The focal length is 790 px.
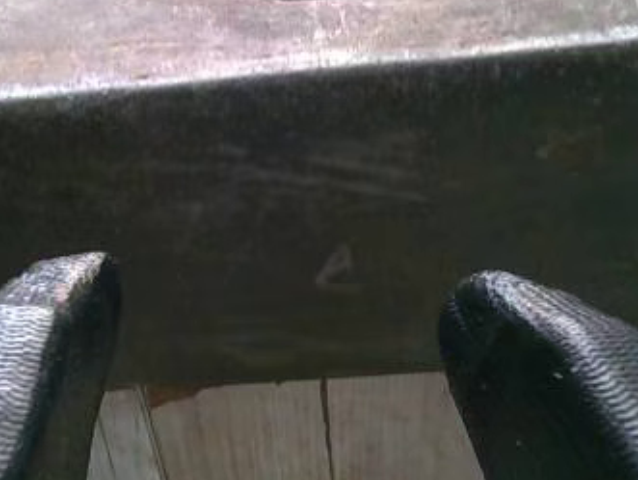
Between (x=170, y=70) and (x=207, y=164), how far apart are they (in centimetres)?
1.8

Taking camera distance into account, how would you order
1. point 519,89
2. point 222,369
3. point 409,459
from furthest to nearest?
point 409,459, point 222,369, point 519,89

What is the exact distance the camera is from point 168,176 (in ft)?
0.462

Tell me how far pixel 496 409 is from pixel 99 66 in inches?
3.69

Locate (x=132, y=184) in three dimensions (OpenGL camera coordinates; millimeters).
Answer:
(-35, 10, -141)

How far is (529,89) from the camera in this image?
135mm

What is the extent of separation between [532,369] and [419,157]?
2.58 inches

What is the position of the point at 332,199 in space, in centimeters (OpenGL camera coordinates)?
(0.2, 0.7, -14.6)

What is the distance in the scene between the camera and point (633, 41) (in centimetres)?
13.4

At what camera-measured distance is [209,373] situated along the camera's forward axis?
0.177 m

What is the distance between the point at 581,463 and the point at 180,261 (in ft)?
0.317

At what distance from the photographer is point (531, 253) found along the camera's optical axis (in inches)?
6.22

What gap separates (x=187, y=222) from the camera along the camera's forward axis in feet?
0.485

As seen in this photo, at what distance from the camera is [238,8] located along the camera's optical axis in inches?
6.26

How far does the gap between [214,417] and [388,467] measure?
53mm

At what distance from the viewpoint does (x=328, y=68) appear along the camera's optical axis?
13.4cm

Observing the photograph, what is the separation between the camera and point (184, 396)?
19.7 cm

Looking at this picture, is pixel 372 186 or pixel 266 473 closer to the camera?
pixel 372 186

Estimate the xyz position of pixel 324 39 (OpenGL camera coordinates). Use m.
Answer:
(0.001, 0.037, -0.143)

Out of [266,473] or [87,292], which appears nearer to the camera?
[87,292]

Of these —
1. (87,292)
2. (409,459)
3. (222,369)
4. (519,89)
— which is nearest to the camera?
(87,292)

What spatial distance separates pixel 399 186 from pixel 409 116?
1.4cm
